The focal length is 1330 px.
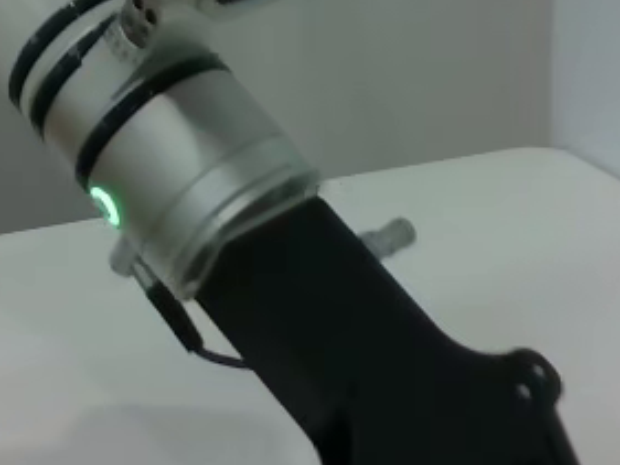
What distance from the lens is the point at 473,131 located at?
1.230 meters

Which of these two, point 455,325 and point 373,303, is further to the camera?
point 455,325

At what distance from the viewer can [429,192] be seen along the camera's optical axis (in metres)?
0.821

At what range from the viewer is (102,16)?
411mm

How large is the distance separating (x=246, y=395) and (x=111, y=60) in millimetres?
236

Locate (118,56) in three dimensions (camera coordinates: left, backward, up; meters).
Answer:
(0.059, -0.403, 0.054)

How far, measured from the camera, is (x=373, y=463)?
36.7cm

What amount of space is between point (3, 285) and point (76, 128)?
0.318m

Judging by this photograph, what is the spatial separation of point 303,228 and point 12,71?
0.345 feet

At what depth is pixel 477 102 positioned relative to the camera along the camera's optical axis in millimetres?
1216

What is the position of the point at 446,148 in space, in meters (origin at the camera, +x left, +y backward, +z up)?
(-0.130, -1.281, 0.080)

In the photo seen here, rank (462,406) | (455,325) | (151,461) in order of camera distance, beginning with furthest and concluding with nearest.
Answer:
(455,325)
(151,461)
(462,406)

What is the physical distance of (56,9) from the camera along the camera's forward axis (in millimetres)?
411

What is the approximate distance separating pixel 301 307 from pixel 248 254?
2.3cm

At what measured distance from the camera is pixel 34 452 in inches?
22.06

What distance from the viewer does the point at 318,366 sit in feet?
1.255

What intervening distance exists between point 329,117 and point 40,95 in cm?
109.4

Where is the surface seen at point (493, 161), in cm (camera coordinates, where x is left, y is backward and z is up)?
(-11.7, -86.7, 4.6)

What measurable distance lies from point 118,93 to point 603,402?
11.61 inches

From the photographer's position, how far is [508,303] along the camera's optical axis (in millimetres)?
688

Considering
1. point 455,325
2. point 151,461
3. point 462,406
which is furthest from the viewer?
point 455,325
